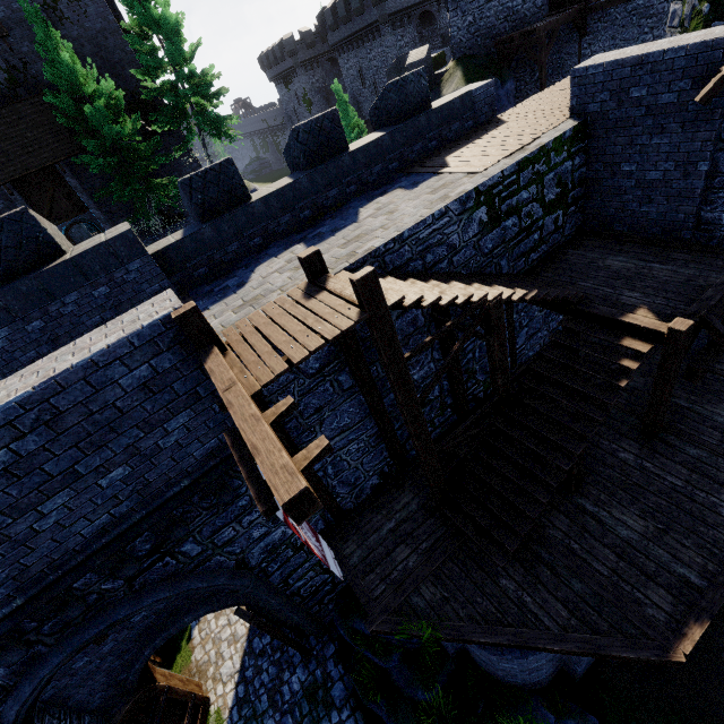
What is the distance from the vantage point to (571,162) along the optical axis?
894 cm

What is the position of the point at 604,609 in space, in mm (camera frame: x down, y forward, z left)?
(4518, 6617, -4436)

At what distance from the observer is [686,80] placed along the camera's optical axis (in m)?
7.00

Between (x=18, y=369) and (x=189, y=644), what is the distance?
10836 mm

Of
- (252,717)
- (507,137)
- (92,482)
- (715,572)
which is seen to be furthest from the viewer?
(252,717)

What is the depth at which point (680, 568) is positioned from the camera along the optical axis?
668 centimetres

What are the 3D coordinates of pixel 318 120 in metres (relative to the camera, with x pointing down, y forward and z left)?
(-5.96, 8.93, 1.07)

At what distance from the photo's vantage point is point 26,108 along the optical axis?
21.0 m

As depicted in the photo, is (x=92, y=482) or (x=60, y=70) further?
(x=60, y=70)

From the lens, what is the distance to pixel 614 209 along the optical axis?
936 cm

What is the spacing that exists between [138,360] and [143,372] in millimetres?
197

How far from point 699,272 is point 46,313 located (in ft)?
44.0

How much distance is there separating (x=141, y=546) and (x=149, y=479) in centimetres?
197

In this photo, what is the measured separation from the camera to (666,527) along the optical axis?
7.20 meters

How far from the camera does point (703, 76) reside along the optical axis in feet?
22.3

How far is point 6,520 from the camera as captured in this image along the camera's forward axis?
485cm

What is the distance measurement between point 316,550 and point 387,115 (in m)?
11.0

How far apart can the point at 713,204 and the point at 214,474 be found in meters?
11.6

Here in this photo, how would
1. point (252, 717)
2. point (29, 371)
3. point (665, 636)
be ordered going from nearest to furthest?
1. point (29, 371)
2. point (665, 636)
3. point (252, 717)

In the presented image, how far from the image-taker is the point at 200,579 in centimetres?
761

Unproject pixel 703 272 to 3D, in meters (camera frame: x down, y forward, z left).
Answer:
(-1.90, 7.66, -7.22)

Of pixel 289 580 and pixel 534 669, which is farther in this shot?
pixel 289 580
